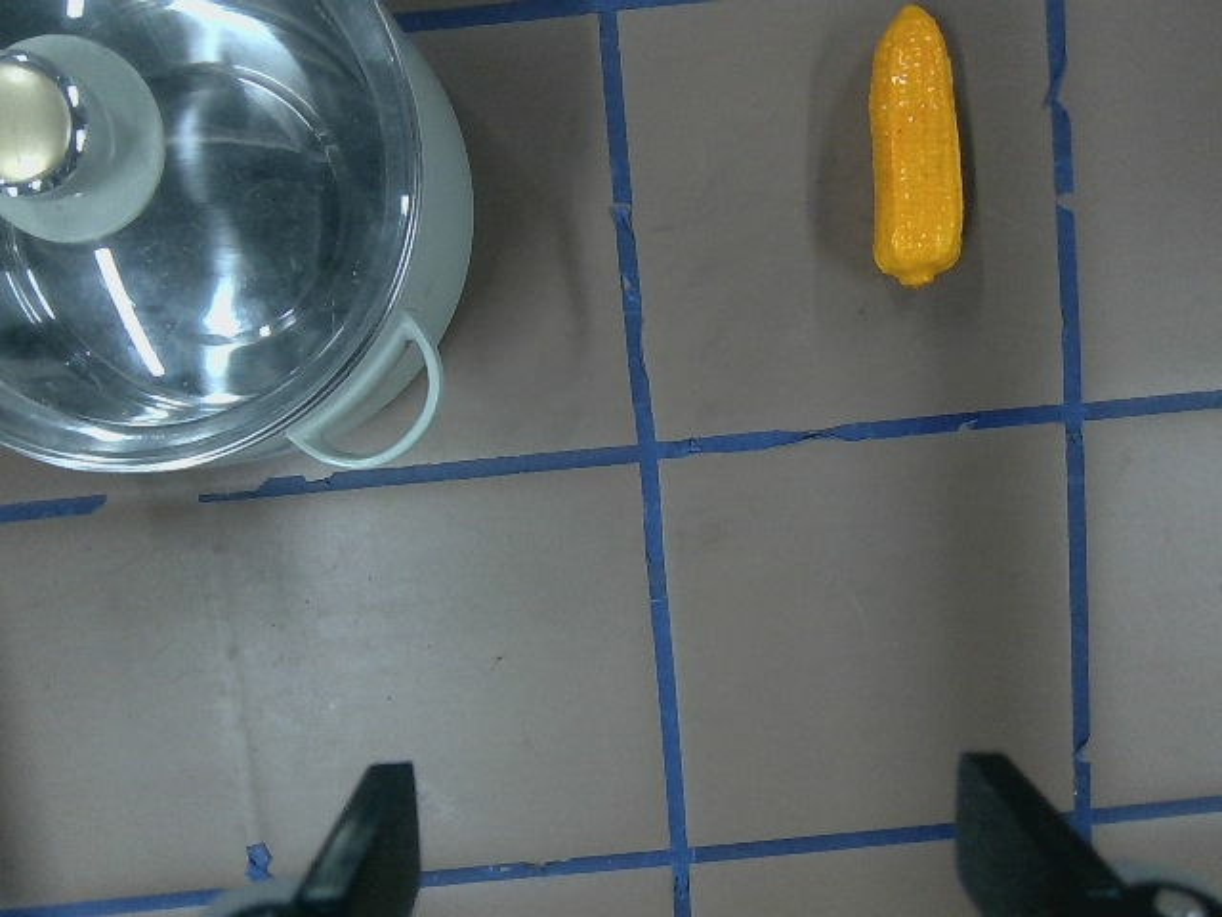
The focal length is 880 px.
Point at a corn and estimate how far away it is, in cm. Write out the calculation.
Position in the image: (913, 125)
Edges: (873, 147), (959, 144)
Size in pixels = sqrt((959 - 873)^2 + (147 - 144)^2) = 86 px
Physical size: about 4.1 cm
Depth = focal length * physical size / size in pixels = 880 * 4.1 / 86 = 42.0 cm
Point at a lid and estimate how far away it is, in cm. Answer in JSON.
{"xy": [210, 161], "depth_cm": 38.7}
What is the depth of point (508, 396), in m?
0.483
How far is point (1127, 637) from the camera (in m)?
0.501
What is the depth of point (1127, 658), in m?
0.503
